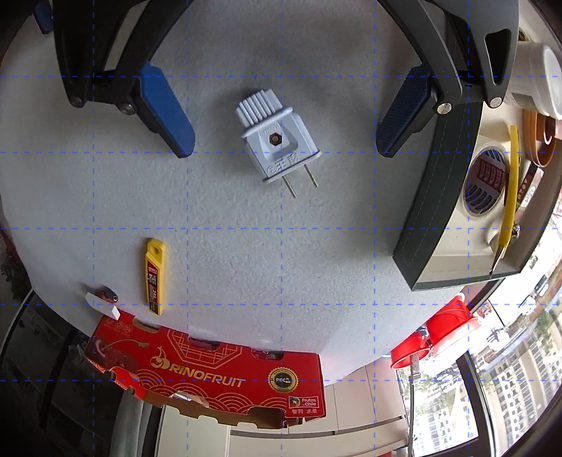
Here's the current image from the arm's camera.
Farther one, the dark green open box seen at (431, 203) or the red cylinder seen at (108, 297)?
the red cylinder

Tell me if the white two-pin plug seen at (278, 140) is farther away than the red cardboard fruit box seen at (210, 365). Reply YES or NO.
NO

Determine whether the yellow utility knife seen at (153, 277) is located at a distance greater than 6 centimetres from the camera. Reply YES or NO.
YES

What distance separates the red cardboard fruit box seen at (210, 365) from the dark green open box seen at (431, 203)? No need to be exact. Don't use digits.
twenty-six centimetres

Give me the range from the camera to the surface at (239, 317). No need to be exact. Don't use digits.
nineteen centimetres

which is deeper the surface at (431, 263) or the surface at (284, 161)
the surface at (431, 263)

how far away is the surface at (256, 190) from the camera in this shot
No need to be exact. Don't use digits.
thirteen centimetres

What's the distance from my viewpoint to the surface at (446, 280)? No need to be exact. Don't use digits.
thirteen centimetres

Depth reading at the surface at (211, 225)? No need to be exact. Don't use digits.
fourteen centimetres

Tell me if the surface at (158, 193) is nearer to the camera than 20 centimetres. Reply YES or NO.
YES

